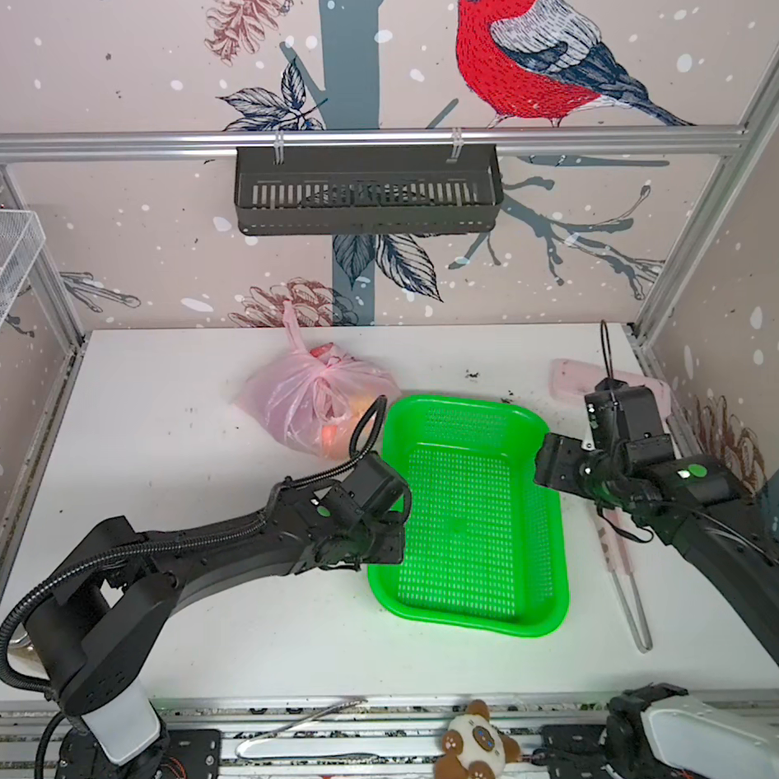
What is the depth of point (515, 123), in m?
0.968
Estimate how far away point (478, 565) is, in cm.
91.0
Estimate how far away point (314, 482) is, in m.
0.693
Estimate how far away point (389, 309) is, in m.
1.270
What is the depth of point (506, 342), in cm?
127.8
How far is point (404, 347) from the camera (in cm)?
126.0
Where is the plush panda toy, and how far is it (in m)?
(474, 748), 0.729 m
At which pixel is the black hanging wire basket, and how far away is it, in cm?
(279, 190), 97.4 cm
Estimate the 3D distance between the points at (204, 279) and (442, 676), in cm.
82.6
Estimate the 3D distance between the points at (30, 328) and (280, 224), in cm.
55.4
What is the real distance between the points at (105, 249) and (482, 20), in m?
0.754
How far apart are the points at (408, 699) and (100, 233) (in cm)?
94.3
